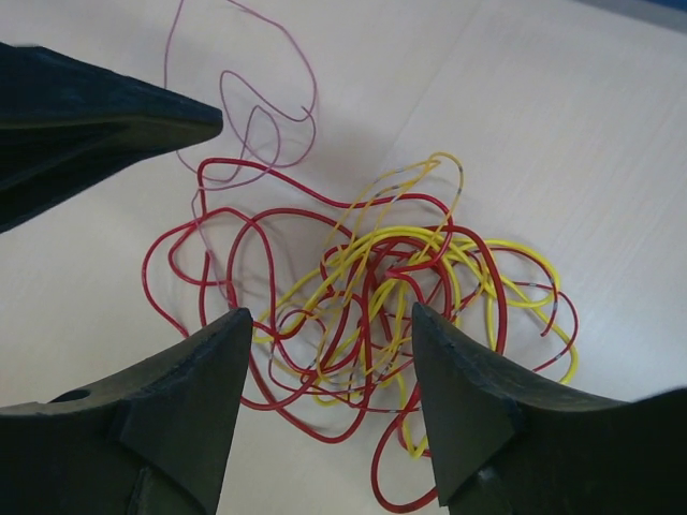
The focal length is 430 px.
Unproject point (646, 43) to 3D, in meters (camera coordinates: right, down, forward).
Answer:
(0.153, -0.111, 0.214)

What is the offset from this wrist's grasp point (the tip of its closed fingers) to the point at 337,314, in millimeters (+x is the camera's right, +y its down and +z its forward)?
(1, 12, 92)

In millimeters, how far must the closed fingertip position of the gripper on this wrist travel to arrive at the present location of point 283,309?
107

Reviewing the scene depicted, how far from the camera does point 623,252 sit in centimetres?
21.0

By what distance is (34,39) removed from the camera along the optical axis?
31.0cm

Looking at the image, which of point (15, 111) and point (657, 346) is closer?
point (15, 111)

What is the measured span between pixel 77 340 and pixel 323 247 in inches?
7.21

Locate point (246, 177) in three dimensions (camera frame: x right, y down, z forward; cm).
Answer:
(-6.1, -5.1, 26.2)

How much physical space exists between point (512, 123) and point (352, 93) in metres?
0.092

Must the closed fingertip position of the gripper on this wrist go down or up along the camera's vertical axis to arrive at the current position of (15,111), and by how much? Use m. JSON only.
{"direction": "up", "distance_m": 0.047}

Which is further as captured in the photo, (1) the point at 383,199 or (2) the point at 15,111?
(1) the point at 383,199

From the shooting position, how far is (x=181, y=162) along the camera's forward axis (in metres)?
0.273

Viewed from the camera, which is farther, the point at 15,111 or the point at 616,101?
the point at 616,101

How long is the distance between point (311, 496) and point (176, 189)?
0.670 feet

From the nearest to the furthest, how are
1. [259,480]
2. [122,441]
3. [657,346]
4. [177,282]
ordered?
[122,441] < [657,346] < [259,480] < [177,282]

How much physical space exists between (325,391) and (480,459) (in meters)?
0.172

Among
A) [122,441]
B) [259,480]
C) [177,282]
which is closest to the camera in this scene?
[122,441]

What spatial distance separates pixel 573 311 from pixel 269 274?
0.165 m

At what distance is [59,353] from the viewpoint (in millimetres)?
287

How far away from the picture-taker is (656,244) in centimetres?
20.7

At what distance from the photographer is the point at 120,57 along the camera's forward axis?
0.290 meters

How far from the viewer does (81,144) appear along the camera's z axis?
10.5cm

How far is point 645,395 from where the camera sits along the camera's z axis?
0.204m

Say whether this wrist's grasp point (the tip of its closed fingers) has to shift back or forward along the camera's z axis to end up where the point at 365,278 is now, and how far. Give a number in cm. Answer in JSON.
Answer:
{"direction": "forward", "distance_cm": 8.3}

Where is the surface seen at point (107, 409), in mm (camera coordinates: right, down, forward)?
(-35, 22, 62)

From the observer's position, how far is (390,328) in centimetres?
23.3

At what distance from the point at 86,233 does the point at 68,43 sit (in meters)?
0.141
